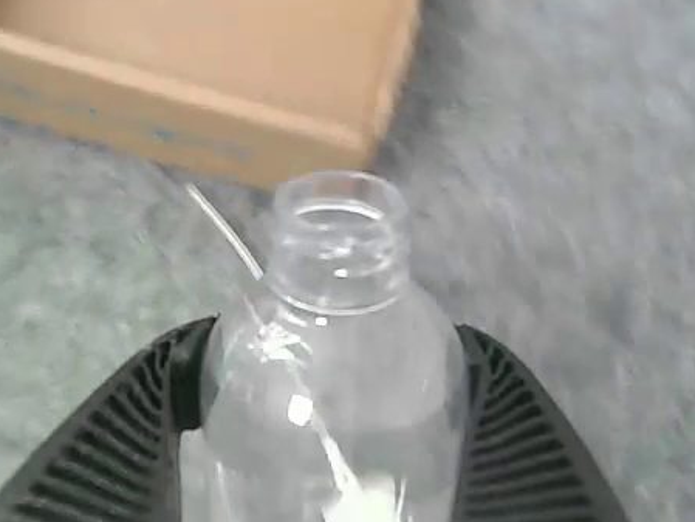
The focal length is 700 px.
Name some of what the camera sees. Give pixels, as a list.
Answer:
- bottle [336, 434]

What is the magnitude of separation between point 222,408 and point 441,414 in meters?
0.037

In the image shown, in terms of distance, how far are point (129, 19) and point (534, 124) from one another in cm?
16.8

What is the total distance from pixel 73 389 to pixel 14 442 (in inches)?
0.93

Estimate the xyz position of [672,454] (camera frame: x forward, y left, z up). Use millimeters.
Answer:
(249, -113, -67)

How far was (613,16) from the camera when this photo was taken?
0.983 feet

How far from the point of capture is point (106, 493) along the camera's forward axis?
92mm

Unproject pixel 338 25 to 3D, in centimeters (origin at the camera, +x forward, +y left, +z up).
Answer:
(28.3, 0.4, 9.7)

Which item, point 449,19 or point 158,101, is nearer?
point 158,101

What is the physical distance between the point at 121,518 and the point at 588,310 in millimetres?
209

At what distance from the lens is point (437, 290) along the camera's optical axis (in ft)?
0.846

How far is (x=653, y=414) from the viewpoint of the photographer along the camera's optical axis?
0.829 feet

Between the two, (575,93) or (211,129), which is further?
(575,93)

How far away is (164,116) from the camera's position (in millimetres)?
218

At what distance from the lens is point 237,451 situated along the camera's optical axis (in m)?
0.119

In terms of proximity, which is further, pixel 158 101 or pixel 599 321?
pixel 599 321

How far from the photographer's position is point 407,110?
27.7 cm

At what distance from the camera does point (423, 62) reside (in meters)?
0.284
